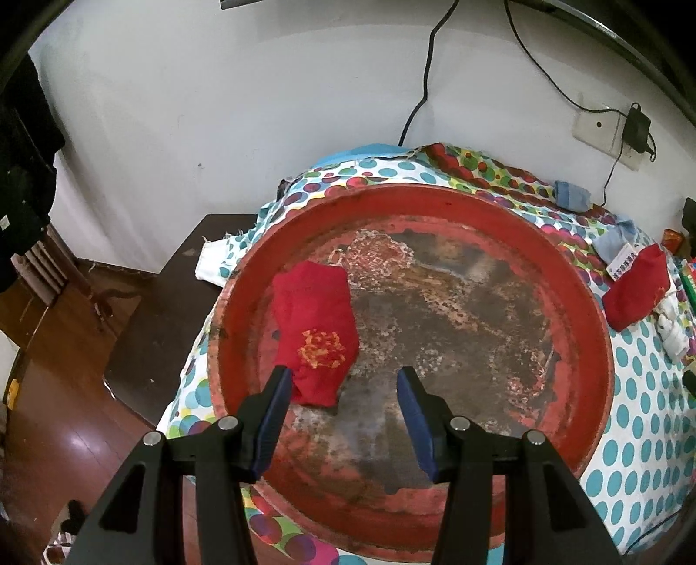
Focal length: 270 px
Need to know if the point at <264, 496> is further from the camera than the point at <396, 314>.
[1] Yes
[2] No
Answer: 2
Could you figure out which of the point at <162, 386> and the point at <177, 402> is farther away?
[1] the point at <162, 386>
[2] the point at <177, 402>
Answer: 1
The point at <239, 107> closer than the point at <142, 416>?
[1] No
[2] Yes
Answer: 1
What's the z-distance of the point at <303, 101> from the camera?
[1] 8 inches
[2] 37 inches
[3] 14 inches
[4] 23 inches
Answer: 3
